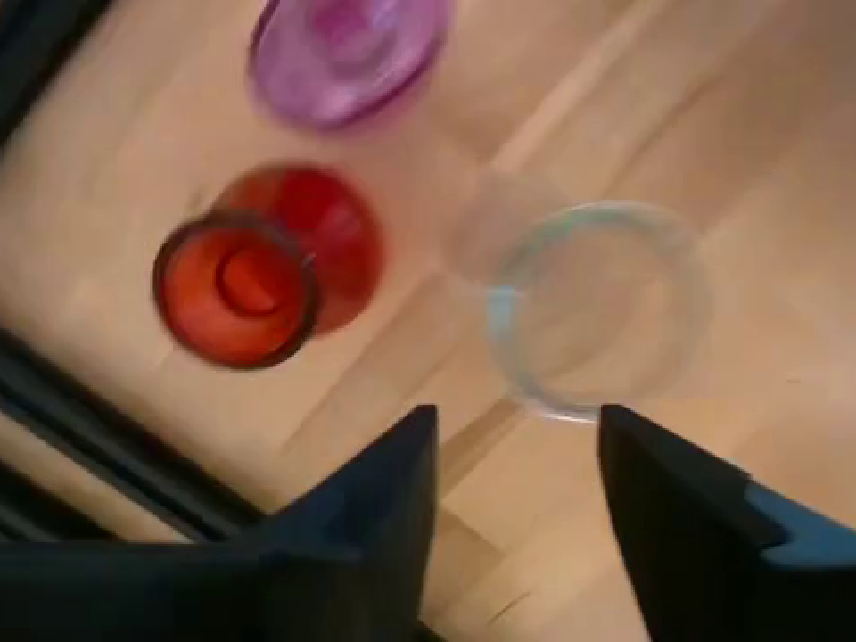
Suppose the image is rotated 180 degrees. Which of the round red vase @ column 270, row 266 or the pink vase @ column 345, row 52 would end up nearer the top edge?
The round red vase.
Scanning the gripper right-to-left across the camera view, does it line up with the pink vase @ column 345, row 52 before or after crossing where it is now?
After.
